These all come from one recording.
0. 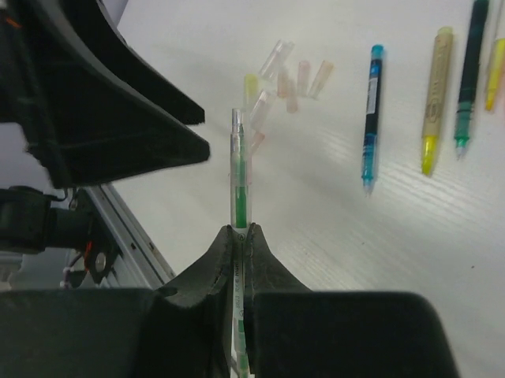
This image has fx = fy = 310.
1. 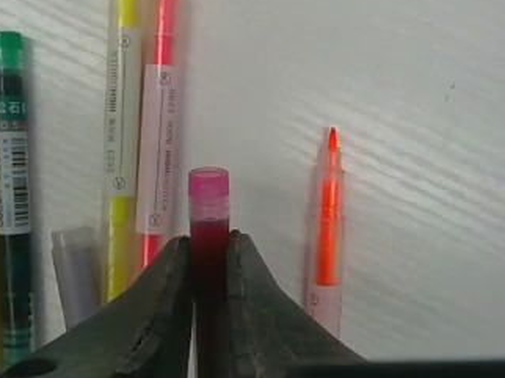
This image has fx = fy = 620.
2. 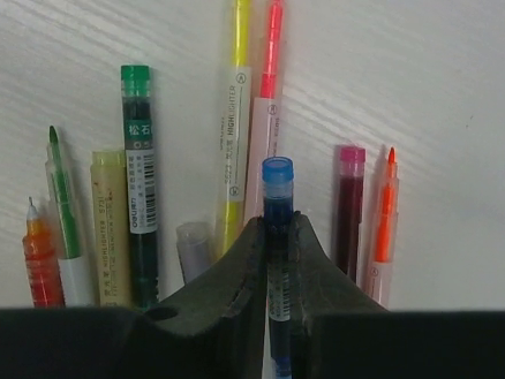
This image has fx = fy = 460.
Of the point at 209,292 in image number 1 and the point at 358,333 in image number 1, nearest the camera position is the point at 209,292 in image number 1.
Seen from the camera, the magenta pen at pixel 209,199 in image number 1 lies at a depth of fourteen centimetres.
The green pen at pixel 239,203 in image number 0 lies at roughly fourteen centimetres from the camera.
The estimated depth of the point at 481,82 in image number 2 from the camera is seventeen centimetres.
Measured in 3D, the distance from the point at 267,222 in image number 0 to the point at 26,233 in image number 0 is thirty-four centimetres.
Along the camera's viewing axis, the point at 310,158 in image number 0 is twenty-seven centimetres out.
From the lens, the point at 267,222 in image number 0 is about twenty-nine centimetres away.
